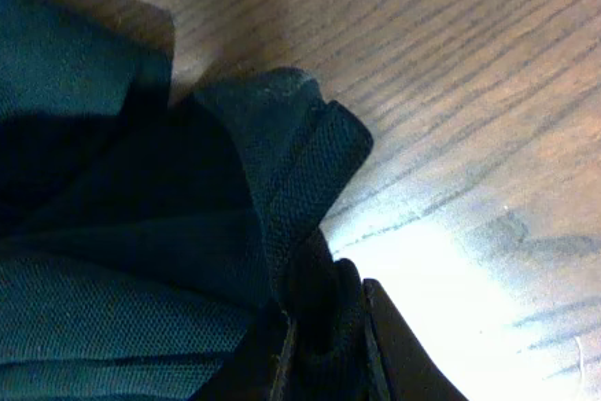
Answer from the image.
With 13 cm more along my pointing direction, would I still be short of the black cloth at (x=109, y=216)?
No.

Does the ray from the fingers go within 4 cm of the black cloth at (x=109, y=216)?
No.

